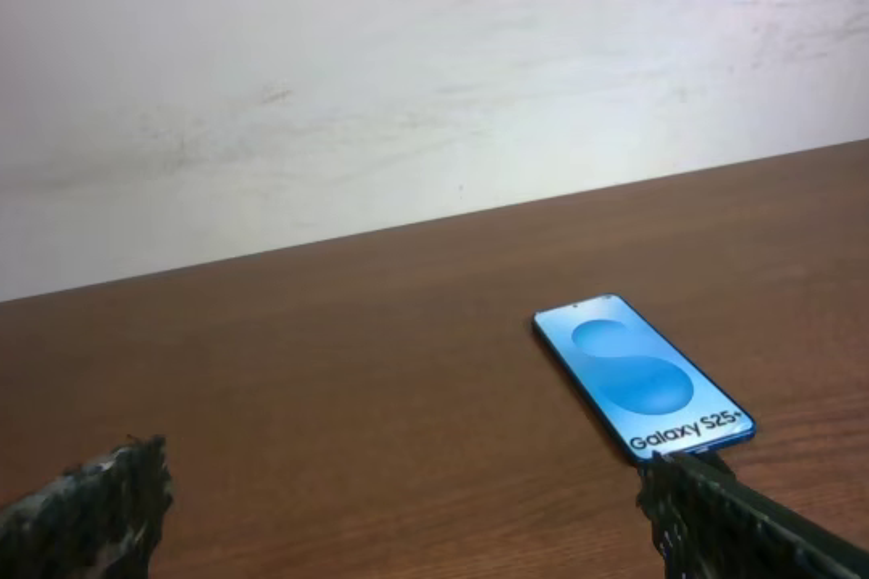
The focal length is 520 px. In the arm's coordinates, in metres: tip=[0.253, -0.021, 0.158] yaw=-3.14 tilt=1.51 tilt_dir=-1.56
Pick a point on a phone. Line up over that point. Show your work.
Phone: pixel (663, 407)
Where the gripper would land: below the picture
Offset right in the picture ≈ 0.126 m
Offset up in the picture ≈ 0.173 m
Picture right, in the arm's axes = (cos(yaw), sin(yaw)) = (cos(-3.14), sin(-3.14)) = (-1.000, -0.002)
Picture up, in the arm's axes = (-sin(yaw), cos(yaw)) = (0.002, -1.000)
Move = offset right × picture right + offset up × picture up = 0.126 × (-1.000, -0.002) + 0.173 × (0.002, -1.000) = (-0.126, -0.173) m
Goal = tip + move = (0.253, -0.021) + (-0.126, -0.173) = (0.127, -0.194) m
Distance to move = √((-0.126)² + (-0.173)²) = 0.214 m
Already lined up (within 0.02 m)? 0.214 ≥ 0.02, so no
